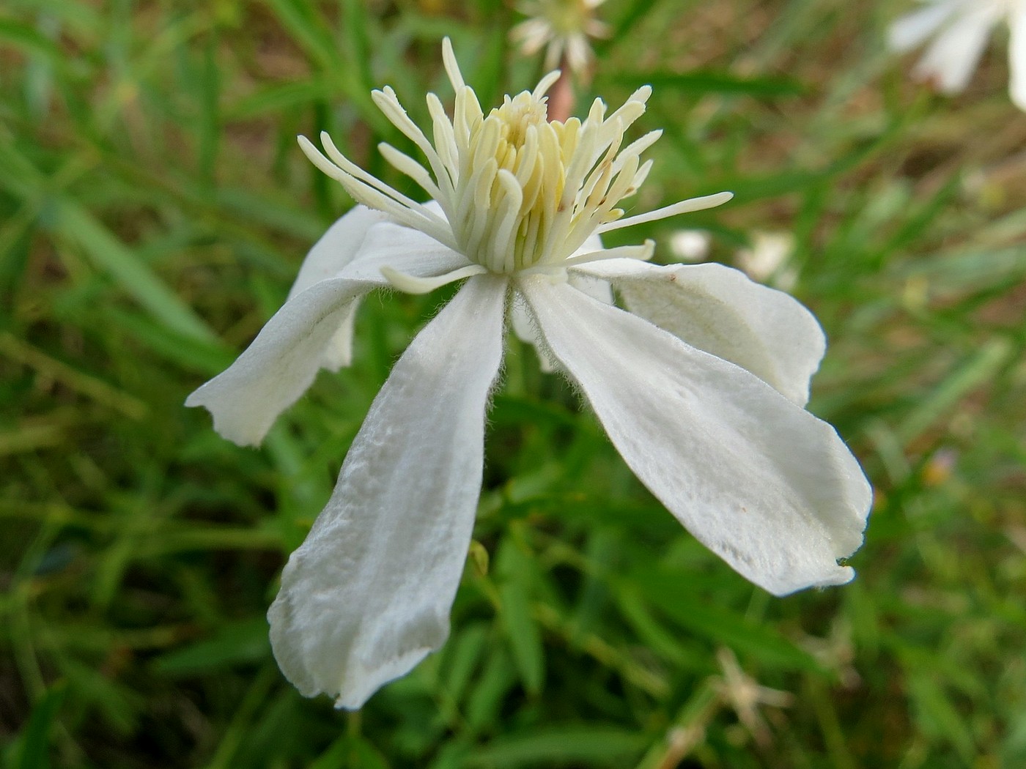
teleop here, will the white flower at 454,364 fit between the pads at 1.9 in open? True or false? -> True.
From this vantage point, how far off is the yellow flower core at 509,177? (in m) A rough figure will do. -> 0.05 m.
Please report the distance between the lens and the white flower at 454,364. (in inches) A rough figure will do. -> 2 in.
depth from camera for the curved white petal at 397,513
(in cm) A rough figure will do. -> 5 cm.
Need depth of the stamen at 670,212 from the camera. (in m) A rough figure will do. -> 0.06 m.
